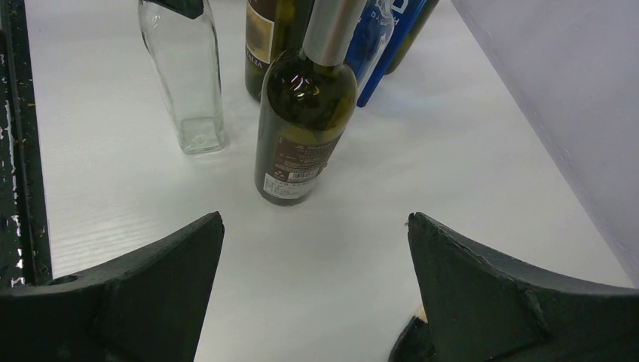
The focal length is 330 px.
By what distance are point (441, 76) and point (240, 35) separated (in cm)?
34.0

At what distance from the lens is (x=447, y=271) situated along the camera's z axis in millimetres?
104

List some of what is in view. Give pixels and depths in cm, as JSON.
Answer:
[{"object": "dark green wine bottle", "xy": [301, 128], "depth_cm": 24.1}]

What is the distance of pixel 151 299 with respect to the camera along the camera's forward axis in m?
0.085

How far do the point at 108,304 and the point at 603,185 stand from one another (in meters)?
0.643

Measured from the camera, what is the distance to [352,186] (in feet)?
1.425

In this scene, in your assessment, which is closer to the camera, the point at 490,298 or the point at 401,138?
the point at 490,298

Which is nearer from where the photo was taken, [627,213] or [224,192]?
[224,192]

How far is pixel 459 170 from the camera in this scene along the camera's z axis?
1.593 ft

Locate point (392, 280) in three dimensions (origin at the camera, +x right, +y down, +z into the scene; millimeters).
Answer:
(90, 119, 395)

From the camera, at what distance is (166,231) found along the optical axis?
0.360 m

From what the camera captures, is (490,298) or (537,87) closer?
(490,298)

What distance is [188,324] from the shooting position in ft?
0.357

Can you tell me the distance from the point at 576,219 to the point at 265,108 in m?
0.517

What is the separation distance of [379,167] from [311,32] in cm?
28.3

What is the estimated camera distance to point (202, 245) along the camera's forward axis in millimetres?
122

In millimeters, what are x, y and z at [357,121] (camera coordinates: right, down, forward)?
(58, -89, 479)

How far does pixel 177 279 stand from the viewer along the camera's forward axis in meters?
0.101
